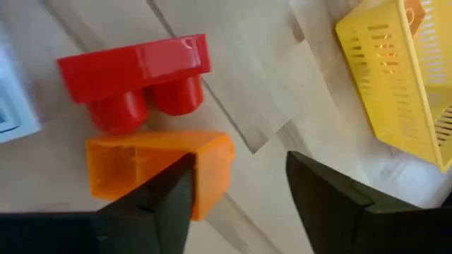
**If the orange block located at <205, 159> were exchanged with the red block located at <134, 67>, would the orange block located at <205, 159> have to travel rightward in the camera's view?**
No

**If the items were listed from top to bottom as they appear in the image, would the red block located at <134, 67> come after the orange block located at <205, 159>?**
No

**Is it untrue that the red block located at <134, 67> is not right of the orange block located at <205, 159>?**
No

